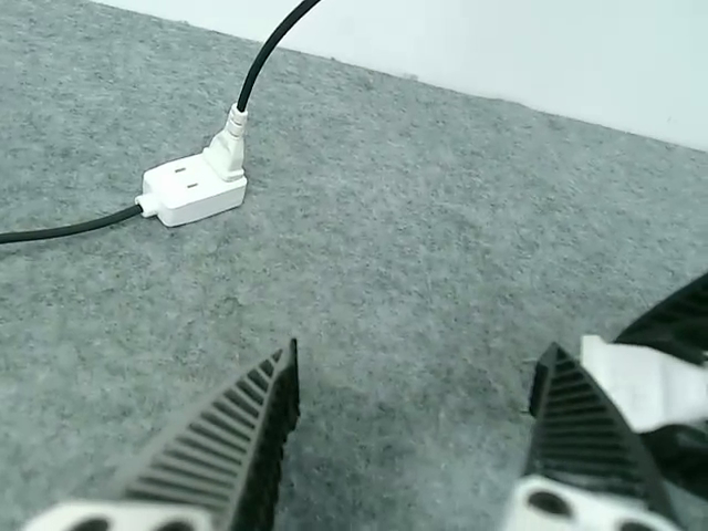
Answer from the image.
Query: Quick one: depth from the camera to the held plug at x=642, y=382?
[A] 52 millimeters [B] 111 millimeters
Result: B
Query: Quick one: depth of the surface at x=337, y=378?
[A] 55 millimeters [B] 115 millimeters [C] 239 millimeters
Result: C
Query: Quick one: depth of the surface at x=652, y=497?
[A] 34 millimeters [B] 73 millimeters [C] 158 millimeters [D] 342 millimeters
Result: B
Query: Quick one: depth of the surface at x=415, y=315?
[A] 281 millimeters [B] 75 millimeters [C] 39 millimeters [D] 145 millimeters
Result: A
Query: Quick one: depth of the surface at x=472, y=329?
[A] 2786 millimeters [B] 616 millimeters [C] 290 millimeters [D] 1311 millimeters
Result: C
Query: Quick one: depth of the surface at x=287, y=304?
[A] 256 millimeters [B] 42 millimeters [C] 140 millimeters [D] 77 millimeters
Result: A
